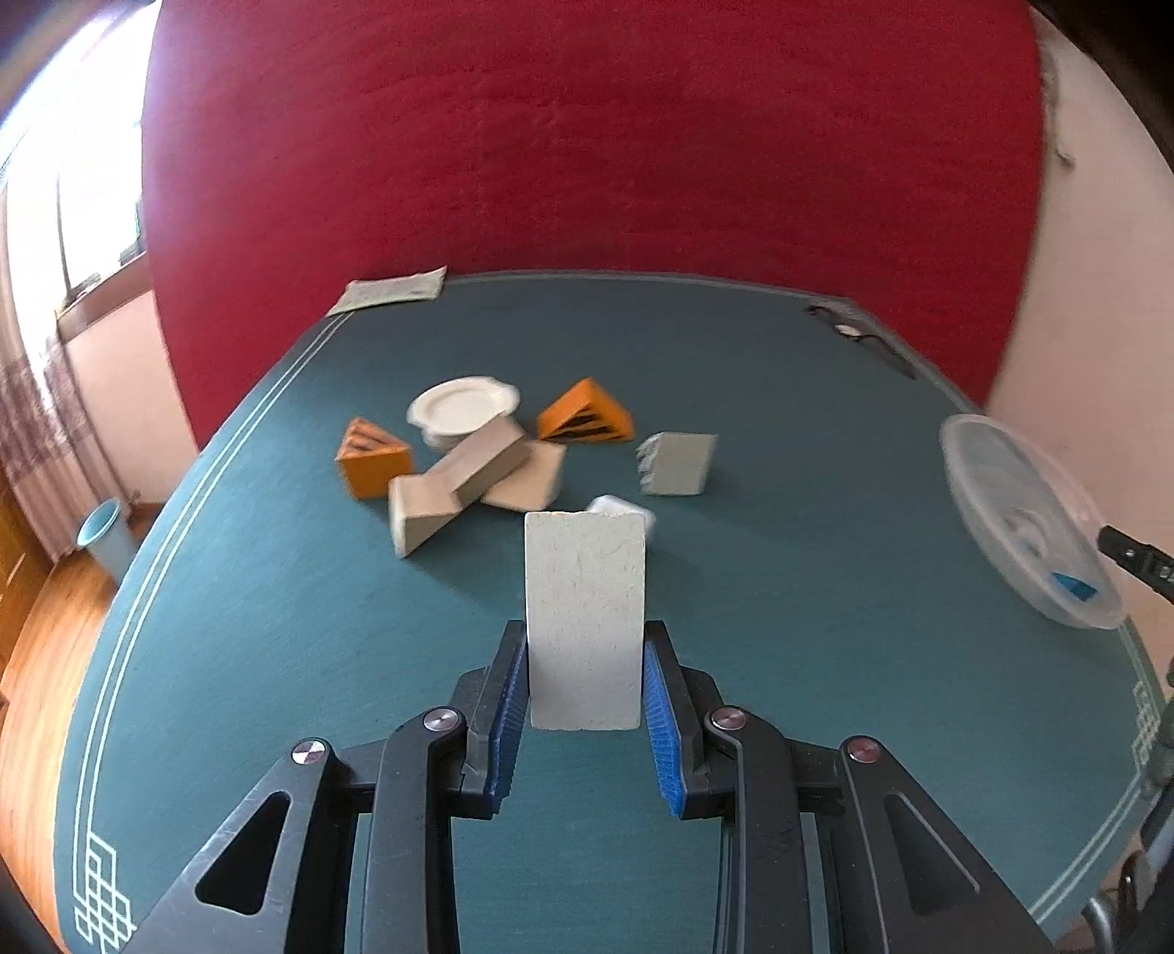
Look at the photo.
> Could you tell me whether the pale rectangular block at (585, 617) would fit into a gap 5 centimeters wide?
Options: Yes | No
Yes
> The red quilted cover at (588, 147) or the small white dish at (463, 403): which one is farther away from the camera?
Options: the small white dish | the red quilted cover
the red quilted cover
> I'd like to know which is nearer the camera: the grey block at (679, 462) or the pale rectangular block at (585, 617).
Options: the grey block | the pale rectangular block
the pale rectangular block
> Please estimate how far the grey block at (679, 462) lies from the small white dish at (463, 403).
Options: 24 centimeters | 14 centimeters
14 centimeters
